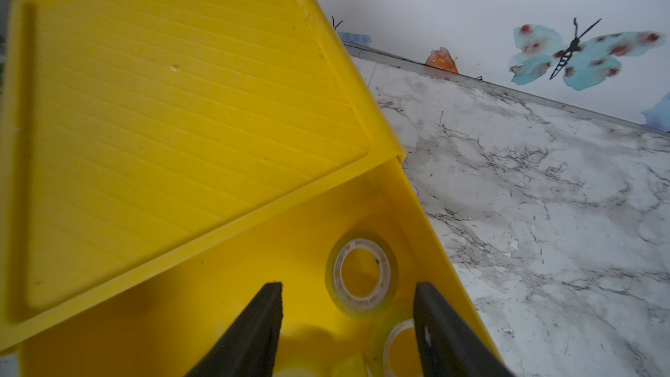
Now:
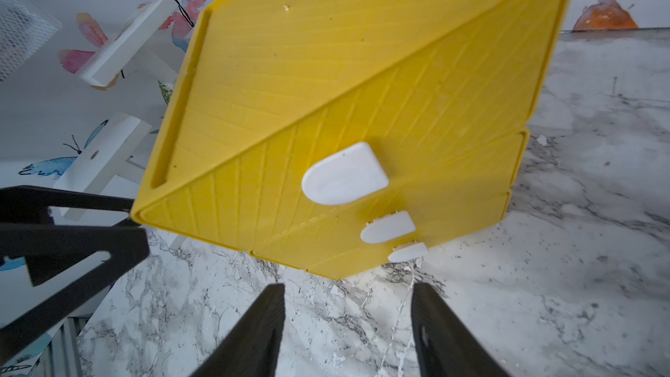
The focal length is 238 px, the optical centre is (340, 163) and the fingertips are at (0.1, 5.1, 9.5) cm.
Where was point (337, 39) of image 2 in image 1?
[241, 143]
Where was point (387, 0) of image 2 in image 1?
[285, 115]
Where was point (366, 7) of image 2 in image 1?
[267, 114]
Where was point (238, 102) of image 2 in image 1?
[124, 197]
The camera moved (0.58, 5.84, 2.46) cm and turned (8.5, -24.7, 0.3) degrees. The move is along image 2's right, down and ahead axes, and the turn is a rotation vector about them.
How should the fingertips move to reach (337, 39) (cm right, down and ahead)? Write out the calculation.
Match in image 1: (241, 143)
Lens distortion: small
Without the rotation = (241, 143) rotated by (-8.5, 24.7, -0.3) degrees = (349, 179)
Disparity in y = 179 − 39 = 140 px
Pixels from centre = 179 − 163 = 16 px
Depth = (focal length × move down − pixels from centre × move ahead) ÷ disparity = (238 × 5.84 − 16 × 2.46) ÷ 140 = (1389.92 − 39.36) ÷ 140 = 1350.56 ÷ 140 = 9.6 cm
Right of the camera ≈ -0.1 cm
Down from the camera ≈ -4.7 cm
Offset = (right, down, depth) − fingertips = (-0.1, -4.7, 9.6) − (0.1, 5.1, 9.5) = (-0.2, -9.8, 0.1) cm
Is that point where the fingertips would close? no
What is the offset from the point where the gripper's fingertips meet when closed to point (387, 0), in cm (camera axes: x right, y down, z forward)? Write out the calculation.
Match in image 1: (285, 115)
Lens distortion: small
Without the rotation = (285, 115) rotated by (-8.5, 24.7, -0.3) degrees = (389, 152)
Disparity in y = 152 − 0 = 152 px
Pixels from centre = 152 − 163 = -11 px
Depth = (focal length × move down − pixels from centre × move ahead) ÷ disparity = (238 × 5.84 − (-11) × 2.46) ÷ 152 = (1389.92 − (-27.06)) ÷ 152 = 1416.98 ÷ 152 = 9.3 cm
Right of the camera ≈ 1.8 cm
Down from the camera ≈ -6.0 cm
Offset = (right, down, depth) − fingertips = (1.8, -6.0, 9.3) − (0.1, 5.1, 9.5) = (1.7, -11.1, -0.2) cm
Is that point where the fingertips would close? no
